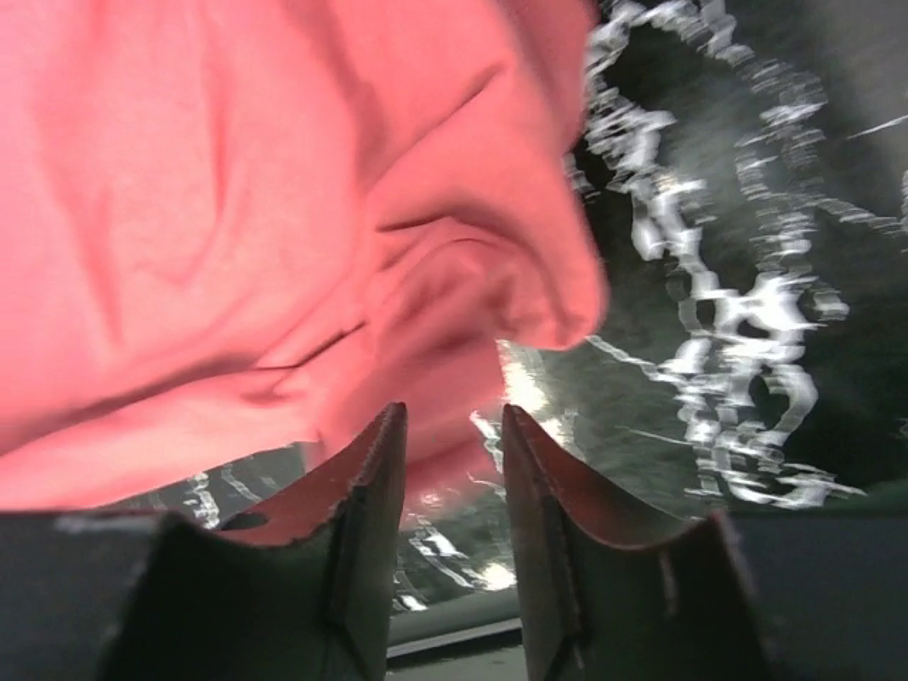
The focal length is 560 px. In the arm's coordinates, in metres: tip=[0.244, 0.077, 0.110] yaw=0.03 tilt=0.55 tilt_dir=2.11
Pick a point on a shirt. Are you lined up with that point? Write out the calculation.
Shirt: pixel (468, 270)
Where the gripper would land: (512, 319)
Error right in the image ≈ -0.016 m
Error up in the image ≈ 0.020 m
Image right, in the arm's axes = (cos(yaw), sin(yaw)) = (cos(0.03), sin(0.03)) = (1.000, 0.030)
Image up, in the arm's axes = (-sin(yaw), cos(yaw)) = (-0.030, 1.000)
Move = error right · image right + error up · image up = -0.016 · (1.000, 0.030) + 0.020 · (-0.030, 1.000) = (-0.017, 0.020) m
Goal = tip + move = (0.244, 0.077) + (-0.017, 0.020) = (0.227, 0.097) m
Distance to move = √((-0.017)² + 0.020²) = 0.026 m
Lined up (within 0.02 m)? 0.026 ≥ 0.02, so no
